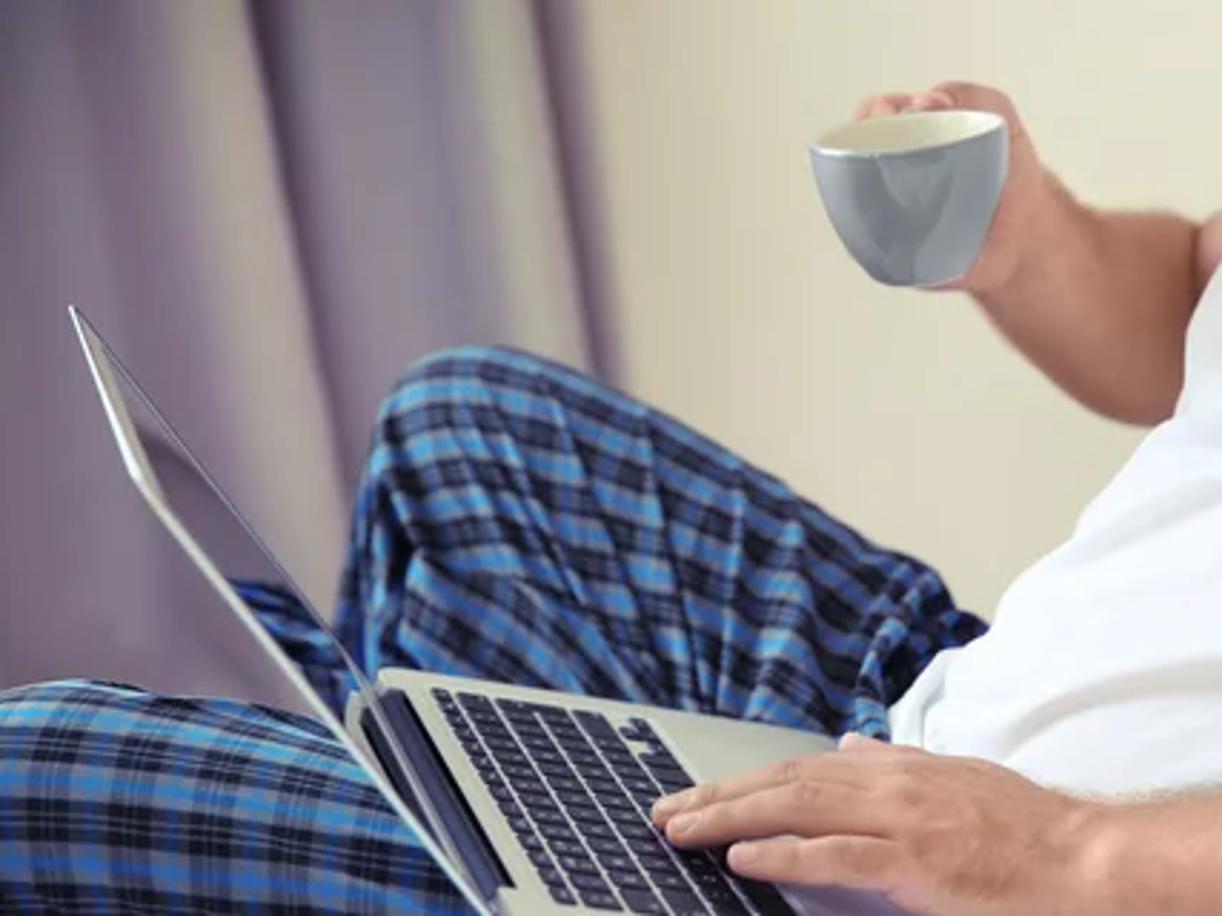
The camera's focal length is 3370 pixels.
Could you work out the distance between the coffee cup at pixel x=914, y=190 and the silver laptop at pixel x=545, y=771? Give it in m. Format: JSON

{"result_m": 0.3}

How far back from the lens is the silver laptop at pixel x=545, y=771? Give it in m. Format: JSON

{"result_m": 1.5}

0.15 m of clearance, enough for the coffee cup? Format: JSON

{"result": true}

